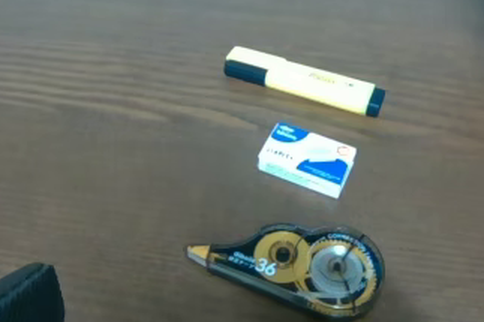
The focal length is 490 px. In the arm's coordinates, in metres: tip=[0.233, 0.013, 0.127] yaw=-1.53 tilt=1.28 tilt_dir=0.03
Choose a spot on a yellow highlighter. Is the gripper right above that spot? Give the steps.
Yellow highlighter: pixel (252, 66)
Where the gripper would land: below the image
Error right in the image ≈ -0.014 m
Error up in the image ≈ 0.237 m
Image right, in the arm's axes = (cos(yaw), sin(yaw)) = (cos(-1.53), sin(-1.53)) = (0.041, -0.999)
Image up, in the arm's axes = (-sin(yaw), cos(yaw)) = (0.999, 0.041)
Move = error right × image right + error up × image up = -0.014 × (0.041, -0.999) + 0.237 × (0.999, 0.041) = (0.236, 0.024) m
Goal = tip + move = (0.233, 0.013) + (0.236, 0.024) = (0.469, 0.037) m
Distance to move = √(0.236² + 0.024²) = 0.237 m
Lined up (within 0.02 m)? 0.237 ≥ 0.02, so no
